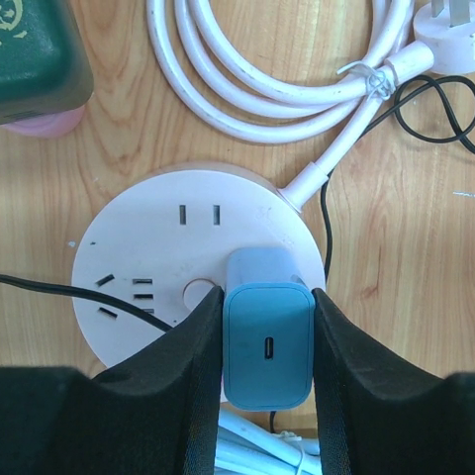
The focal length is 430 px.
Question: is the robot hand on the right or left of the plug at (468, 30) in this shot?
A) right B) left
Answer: B

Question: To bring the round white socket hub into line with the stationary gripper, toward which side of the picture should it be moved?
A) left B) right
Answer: B

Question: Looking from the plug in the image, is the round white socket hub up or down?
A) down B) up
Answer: A

